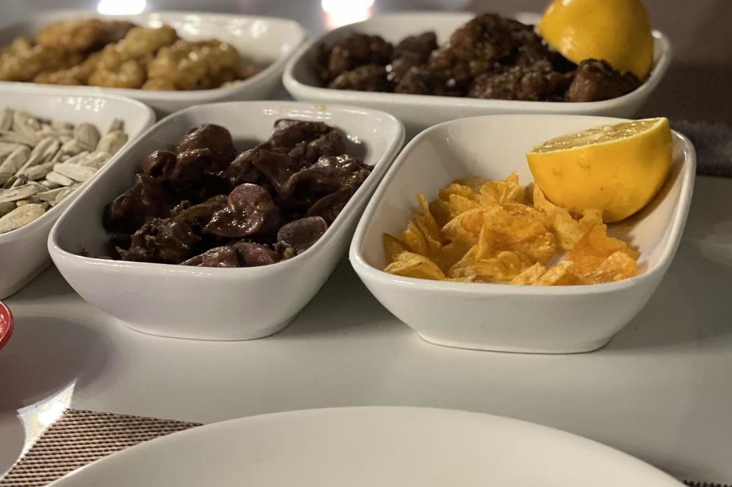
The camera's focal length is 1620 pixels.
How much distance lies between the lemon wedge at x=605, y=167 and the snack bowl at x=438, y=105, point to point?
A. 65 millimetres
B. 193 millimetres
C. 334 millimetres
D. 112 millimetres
D
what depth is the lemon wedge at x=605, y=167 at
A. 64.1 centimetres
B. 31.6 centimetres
A
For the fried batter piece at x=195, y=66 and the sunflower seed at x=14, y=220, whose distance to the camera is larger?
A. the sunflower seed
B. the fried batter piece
B
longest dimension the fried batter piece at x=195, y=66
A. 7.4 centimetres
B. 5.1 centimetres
B
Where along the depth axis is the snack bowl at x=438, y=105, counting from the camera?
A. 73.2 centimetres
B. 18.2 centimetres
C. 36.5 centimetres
A
